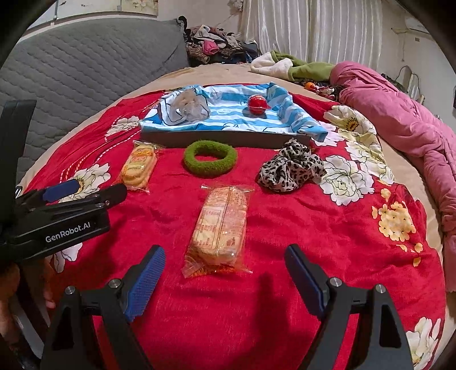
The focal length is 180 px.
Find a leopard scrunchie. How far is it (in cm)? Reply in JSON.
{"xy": [291, 168], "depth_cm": 19.5}
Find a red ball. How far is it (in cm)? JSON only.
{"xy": [257, 104], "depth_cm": 35.2}
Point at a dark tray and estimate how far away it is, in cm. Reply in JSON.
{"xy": [222, 139], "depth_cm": 27.2}
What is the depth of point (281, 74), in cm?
78.8
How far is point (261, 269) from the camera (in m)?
0.14
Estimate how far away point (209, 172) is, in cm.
22.7
